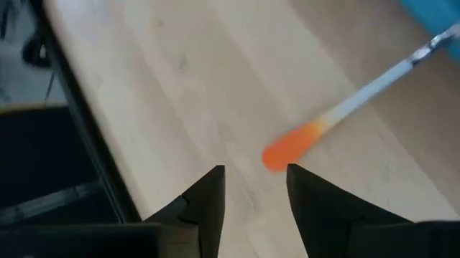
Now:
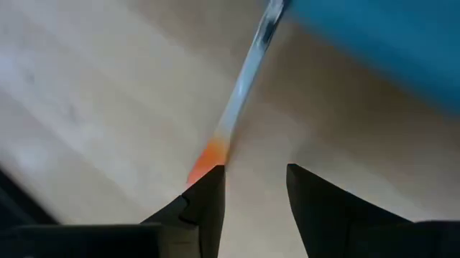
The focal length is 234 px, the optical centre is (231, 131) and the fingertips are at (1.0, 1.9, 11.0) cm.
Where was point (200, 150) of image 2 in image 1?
[289, 130]
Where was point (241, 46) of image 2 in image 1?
[376, 63]
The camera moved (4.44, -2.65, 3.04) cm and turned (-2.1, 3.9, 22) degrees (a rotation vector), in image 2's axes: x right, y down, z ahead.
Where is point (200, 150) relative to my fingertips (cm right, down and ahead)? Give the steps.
Match in image 1: (289, 130)
Lens distortion: small
With the camera's turn undone = (289, 130) rotated by (2.1, -3.9, -22) degrees = (267, 103)
Shift in x = 267 - 200 = 67 px
Pixels from centre = 267 - 231 = 36 px
Depth = (focal length · move right - pixels from centre · move ahead) / shift = (234 · 4.44 - 36 · 3.04) / 67 = (1038.96 - 109.44) / 67 = 929.52 / 67 = 13.9 cm
Right of the camera = (x - centre x) · depth / focal length = (200 - 231) · 13.9 / 234 = -1.8 cm
Down from the camera = (y - centre y) · depth / focal length = (150 - 131) · 13.9 / 234 = 1.1 cm
From the fingertips = (right, down, depth) - fingertips = (-1.8, 1.1, 13.9) - (1.0, 1.9, 11.0) = (-2.8, -0.8, 2.9) cm
Would closing now pinch that exact spot? no
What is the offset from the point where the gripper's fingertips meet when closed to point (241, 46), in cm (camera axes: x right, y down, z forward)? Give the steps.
Match in image 1: (376, 63)
Lens distortion: small
With the camera's turn undone = (376, 63) rotated by (2.1, -3.9, -22) degrees = (321, 11)
Shift in x = 321 - 241 = 80 px
Pixels from centre = 321 - 231 = 90 px
Depth = (focal length · move right - pixels from centre · move ahead) / shift = (234 · 4.44 - 90 · 3.04) / 80 = (1038.96 - 273.6) / 80 = 765.36 / 80 = 9.6 cm
Right of the camera = (x - centre x) · depth / focal length = (241 - 231) · 9.6 / 234 = 0.4 cm
Down from the camera = (y - centre y) · depth / focal length = (46 - 131) · 9.6 / 234 = -3.5 cm
From the fingertips = (right, down, depth) - fingertips = (0.4, -3.5, 9.6) - (1.0, 1.9, 11.0) = (-0.6, -5.4, -1.4) cm
Would closing now pinch that exact spot? no
